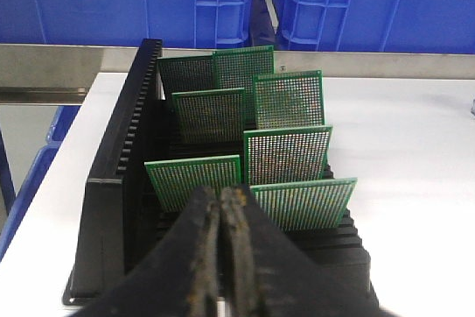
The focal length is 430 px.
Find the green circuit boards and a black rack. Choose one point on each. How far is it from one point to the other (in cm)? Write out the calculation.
Green circuit boards: pixel (287, 155), depth ≈ 31.2 cm
Black rack: pixel (117, 180), depth ≈ 24.5 cm
Gap across the image ≈ 10.8 cm
Depth gap = 31.2 - 24.5 = 6.7 cm
Total distance = sqrt(gap across the image^2 + depth gap^2) = sqrt(10.8^2 + 6.7^2) = 12.7 cm
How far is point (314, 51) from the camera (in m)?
0.610
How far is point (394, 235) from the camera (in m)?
0.347
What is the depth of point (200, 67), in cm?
42.7
